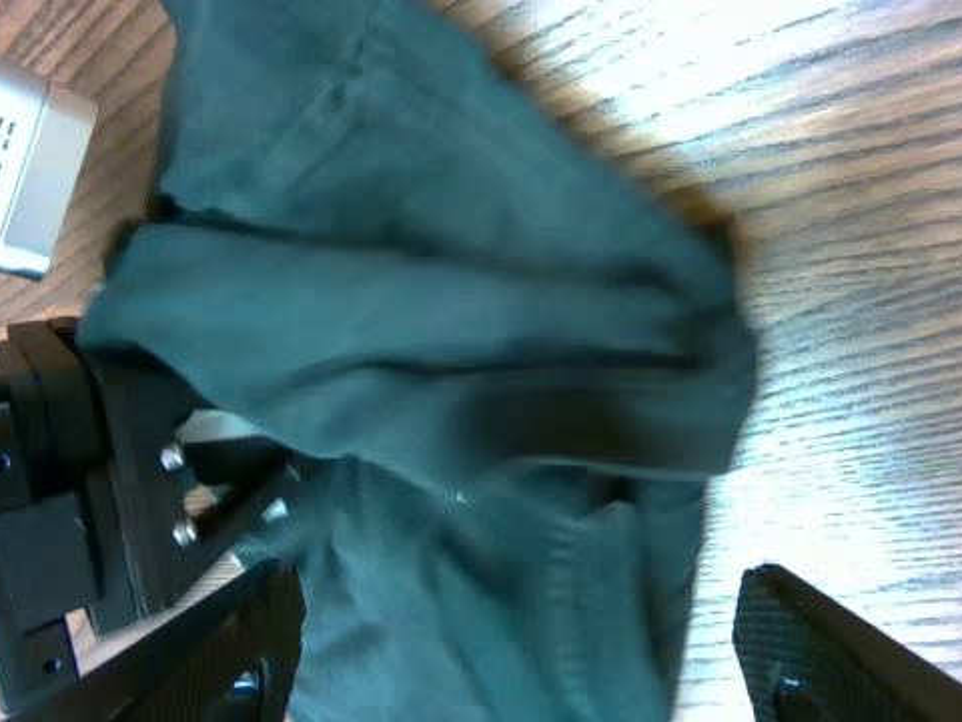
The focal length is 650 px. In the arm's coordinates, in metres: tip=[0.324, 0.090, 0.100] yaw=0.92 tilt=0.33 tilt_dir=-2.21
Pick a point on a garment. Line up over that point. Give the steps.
Garment: at (405, 281)
Where the gripper would land: (636, 340)
Error right in the picture ≈ -0.065 m
Error up in the picture ≈ 0.013 m
Picture right, in the arm's axes = (cos(yaw), sin(yaw)) = (cos(0.92), sin(0.92)) = (0.606, 0.796)
Picture up, in the arm's axes = (-sin(yaw), cos(yaw)) = (-0.796, 0.606)
Move = error right · picture right + error up · picture up = -0.065 · (0.606, 0.796) + 0.013 · (-0.796, 0.606) = (-0.050, -0.044) m
New position = tip + move = (0.324, 0.090) + (-0.050, -0.044) = (0.274, 0.046) m
Length of the move = √((-0.050)² + (-0.044)²) = 0.067 m
Lined up before the move (within 0.02 m)? 0.067 ≥ 0.02, so no
